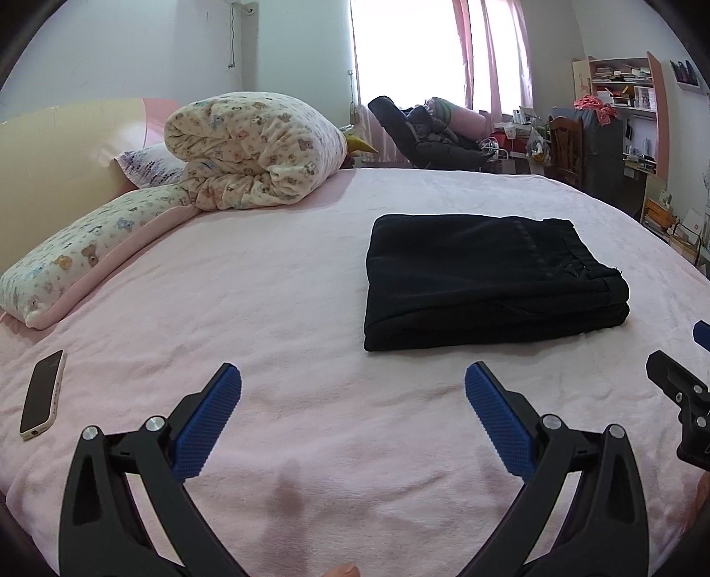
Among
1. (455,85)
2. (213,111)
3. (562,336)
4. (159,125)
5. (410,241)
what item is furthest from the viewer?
(455,85)

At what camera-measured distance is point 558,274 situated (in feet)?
0.791

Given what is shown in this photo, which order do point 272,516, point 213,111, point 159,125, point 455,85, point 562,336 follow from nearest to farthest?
point 272,516 < point 562,336 < point 213,111 < point 159,125 < point 455,85

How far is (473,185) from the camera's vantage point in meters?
0.830

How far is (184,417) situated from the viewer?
0.226 ft

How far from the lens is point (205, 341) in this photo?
23.1cm

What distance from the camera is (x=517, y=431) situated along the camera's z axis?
0.064 metres

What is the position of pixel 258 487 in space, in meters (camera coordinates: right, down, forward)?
(-0.050, 0.103, 0.109)

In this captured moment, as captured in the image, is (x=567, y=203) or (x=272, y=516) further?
(x=567, y=203)

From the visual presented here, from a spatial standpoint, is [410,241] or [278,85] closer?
[410,241]

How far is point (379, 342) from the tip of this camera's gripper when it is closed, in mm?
81

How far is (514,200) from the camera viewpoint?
0.663 m

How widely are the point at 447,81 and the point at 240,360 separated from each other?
2.513 metres

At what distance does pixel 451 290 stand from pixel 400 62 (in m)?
2.433

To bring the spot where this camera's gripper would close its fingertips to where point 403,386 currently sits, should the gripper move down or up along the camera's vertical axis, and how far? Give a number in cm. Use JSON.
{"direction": "down", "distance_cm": 3.3}

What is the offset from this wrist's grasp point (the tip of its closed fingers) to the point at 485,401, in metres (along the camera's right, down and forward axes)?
(0.051, 0.008, -0.040)

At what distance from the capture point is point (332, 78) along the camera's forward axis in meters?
1.829

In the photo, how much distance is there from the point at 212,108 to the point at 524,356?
84.0 centimetres

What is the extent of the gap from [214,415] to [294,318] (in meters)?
0.181

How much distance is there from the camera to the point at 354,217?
1.777 feet

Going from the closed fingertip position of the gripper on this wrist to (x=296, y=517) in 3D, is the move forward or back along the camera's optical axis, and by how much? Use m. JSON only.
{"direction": "back", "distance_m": 0.035}

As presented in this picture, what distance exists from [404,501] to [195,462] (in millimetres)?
98

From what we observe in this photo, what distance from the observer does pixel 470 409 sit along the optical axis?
0.157m

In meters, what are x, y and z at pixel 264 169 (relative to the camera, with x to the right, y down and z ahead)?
(-0.241, -0.323, 0.652)

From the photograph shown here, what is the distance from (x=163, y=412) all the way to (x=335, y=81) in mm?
2536

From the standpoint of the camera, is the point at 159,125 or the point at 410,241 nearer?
the point at 410,241

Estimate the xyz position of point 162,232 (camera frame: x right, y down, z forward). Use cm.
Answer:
(-47.1, -14.2, 53.8)
